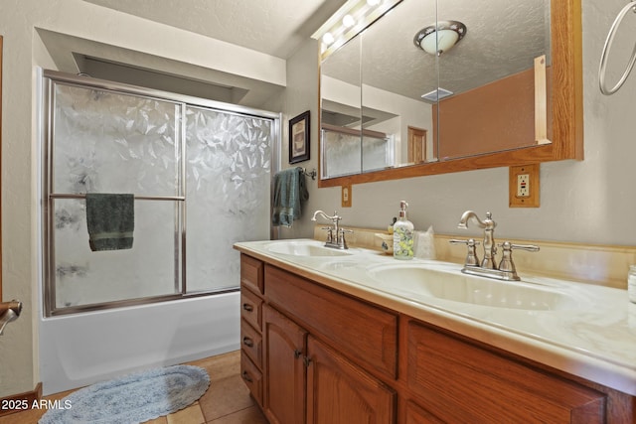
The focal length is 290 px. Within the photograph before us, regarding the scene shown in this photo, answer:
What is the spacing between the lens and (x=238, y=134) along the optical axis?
2.35 meters

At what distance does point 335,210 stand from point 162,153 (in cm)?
129

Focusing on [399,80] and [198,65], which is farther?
[198,65]

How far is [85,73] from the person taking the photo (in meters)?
2.50

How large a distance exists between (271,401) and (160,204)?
1.50m

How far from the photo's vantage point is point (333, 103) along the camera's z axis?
5.90 feet

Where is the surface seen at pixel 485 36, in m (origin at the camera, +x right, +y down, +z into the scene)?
(0.58, -0.60, 1.01)

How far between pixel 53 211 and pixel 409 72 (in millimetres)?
2092

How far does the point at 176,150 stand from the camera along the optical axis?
2098mm

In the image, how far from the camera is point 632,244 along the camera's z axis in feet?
2.34

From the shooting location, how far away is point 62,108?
5.76 feet

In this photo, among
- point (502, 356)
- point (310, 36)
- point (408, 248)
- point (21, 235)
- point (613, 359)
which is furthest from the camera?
point (310, 36)

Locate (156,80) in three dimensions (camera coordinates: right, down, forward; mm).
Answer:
(-1544, -1254, 2803)

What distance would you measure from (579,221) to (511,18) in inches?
26.5

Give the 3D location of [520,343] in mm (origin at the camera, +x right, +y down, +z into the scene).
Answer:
(291, 189, 422)

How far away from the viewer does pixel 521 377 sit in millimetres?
437

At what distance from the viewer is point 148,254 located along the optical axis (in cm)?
204

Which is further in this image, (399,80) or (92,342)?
(92,342)

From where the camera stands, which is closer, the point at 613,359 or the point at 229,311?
the point at 613,359

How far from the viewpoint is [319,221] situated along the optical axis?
1937 millimetres

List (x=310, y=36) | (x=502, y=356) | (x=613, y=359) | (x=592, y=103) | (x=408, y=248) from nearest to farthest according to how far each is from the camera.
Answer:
1. (x=613, y=359)
2. (x=502, y=356)
3. (x=592, y=103)
4. (x=408, y=248)
5. (x=310, y=36)

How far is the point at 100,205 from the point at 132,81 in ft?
4.99

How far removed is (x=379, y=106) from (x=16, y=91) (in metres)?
1.89
